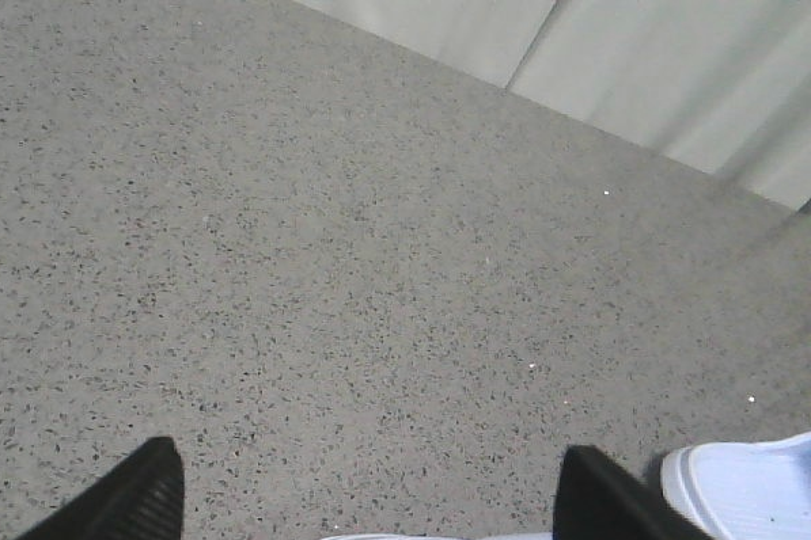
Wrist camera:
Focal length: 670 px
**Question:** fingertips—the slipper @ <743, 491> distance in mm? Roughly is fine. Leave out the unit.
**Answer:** 339

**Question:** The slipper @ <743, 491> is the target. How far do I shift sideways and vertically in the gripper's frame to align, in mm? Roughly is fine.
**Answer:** 207 to the right and 161 down

